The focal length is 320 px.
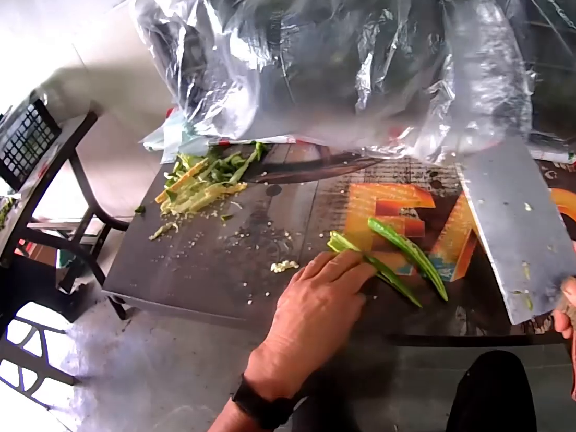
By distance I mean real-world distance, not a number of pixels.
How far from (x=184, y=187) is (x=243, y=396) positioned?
1.156 ft

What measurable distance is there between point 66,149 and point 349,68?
4.030 feet

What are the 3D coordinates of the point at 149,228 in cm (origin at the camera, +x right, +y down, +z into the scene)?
(-24.1, 1.7, 51.6)

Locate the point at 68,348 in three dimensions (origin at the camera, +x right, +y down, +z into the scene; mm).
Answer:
(-1253, 681, 1348)

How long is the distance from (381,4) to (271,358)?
350 millimetres

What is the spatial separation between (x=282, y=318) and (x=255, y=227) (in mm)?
167

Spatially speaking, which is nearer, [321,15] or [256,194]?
[321,15]

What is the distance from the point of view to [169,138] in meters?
0.625

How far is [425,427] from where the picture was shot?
733mm

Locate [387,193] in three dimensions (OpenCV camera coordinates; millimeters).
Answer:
(129, -31, 406)

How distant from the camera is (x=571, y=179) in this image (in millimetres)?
325

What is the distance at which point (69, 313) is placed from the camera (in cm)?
147.4

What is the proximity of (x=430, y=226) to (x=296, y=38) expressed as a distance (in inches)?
10.36

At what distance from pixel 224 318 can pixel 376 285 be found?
0.614ft

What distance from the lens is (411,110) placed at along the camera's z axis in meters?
0.329

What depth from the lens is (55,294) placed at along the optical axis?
149.8cm

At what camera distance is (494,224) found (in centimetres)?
26.7

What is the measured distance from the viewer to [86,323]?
1.431 m

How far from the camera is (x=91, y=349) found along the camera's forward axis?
1.320m
